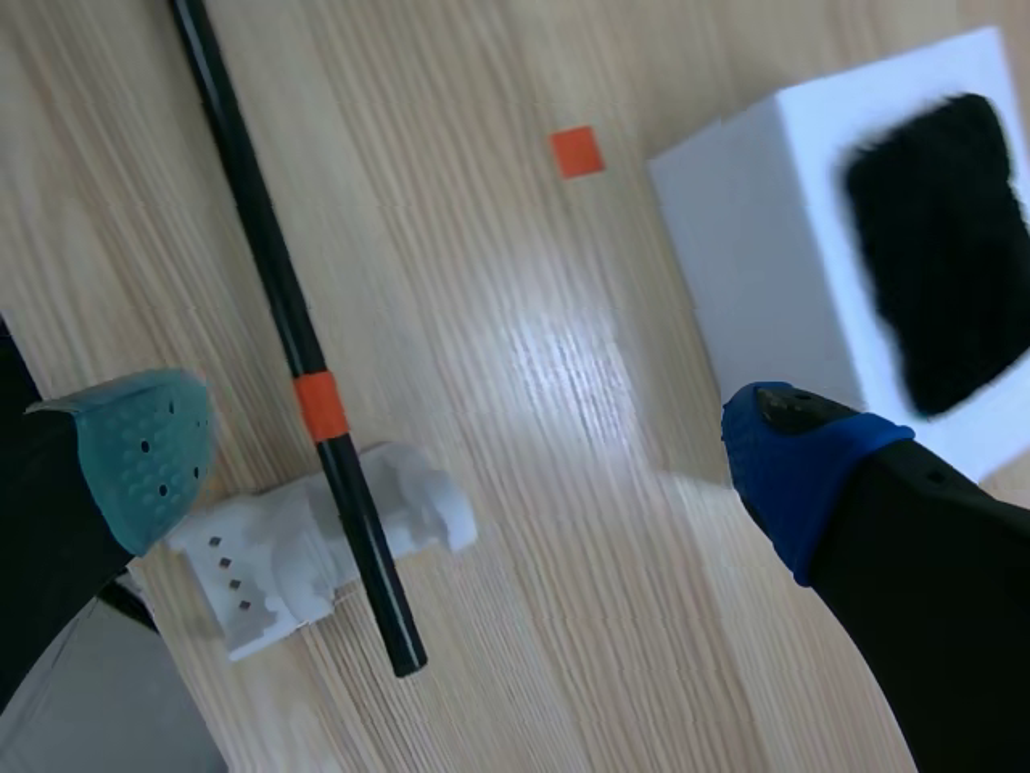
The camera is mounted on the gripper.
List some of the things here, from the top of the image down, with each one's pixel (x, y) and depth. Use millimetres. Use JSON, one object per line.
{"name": "orange tape square", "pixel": [576, 152], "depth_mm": 254}
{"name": "white box", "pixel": [755, 208], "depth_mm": 217}
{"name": "black fuzzy cloth", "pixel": [945, 239], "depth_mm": 207}
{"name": "black rod", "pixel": [338, 458], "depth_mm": 195}
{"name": "white plastic holder", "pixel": [269, 566], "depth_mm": 191}

